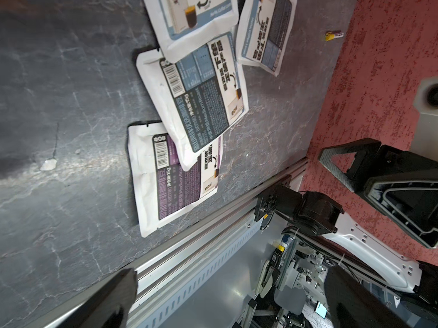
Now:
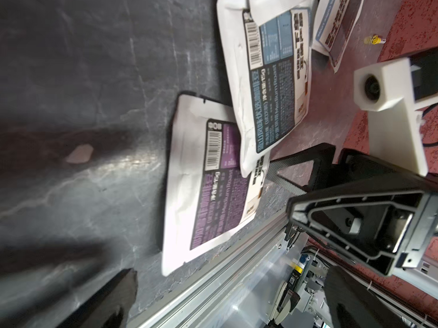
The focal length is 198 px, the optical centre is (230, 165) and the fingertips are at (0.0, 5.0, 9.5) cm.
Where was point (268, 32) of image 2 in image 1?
[186, 67]
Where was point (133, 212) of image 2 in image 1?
[92, 199]
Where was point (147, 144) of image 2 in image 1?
[96, 154]
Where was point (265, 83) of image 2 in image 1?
[190, 103]
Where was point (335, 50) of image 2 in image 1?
[267, 60]
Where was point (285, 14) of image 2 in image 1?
[201, 48]
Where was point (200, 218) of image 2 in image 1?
[162, 199]
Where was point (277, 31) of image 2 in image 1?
[195, 63]
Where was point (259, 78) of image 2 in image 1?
[184, 101]
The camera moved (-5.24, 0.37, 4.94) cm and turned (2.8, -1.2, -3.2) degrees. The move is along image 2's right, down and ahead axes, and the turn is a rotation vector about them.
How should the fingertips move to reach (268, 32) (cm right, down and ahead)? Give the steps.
Same point in image 1: (186, 67)
Lens distortion: small
Without the rotation = (186, 67) rotated by (-2.8, 1.2, 3.2) degrees = (196, 77)
Disparity in x = 196 - 268 = -72 px
Pixels from centre = 196 - 230 = -34 px
Depth = (focal length * move right - pixels from centre * move ahead) / disparity = (198 * (-5.24) - (-34) * 4.94) / (-72) = (-1037.52 - (-167.96)) / (-72) = -869.56 / (-72) = 12.1 cm
Right of the camera ≈ 2.3 cm
Down from the camera ≈ -7.6 cm
From the fingertips = (right, down, depth) - fingertips = (2.3, -7.6, 12.1) - (0.0, 5.0, 9.5) = (2.3, -12.6, 2.6) cm
Between the fingers? no
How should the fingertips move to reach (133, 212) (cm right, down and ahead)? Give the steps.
Same point in image 1: (92, 199)
Lens distortion: small
Without the rotation = (92, 199) rotated by (-2.8, 1.2, 3.2) degrees = (95, 201)
Disparity in x = 95 - 133 = -38 px
Pixels from centre = 95 - 230 = -135 px
Depth = (focal length * move right - pixels from centre * move ahead) / disparity = (198 * (-5.24) - (-135) * 4.94) / (-38) = (-1037.52 - (-666.9)) / (-38) = -370.62 / (-38) = 9.8 cm
Right of the camera ≈ -4.9 cm
Down from the camera ≈ 2.2 cm
From the fingertips = (right, down, depth) - fingertips = (-4.9, 2.2, 9.8) - (0.0, 5.0, 9.5) = (-4.9, -2.8, 0.3) cm
Between the fingers? no
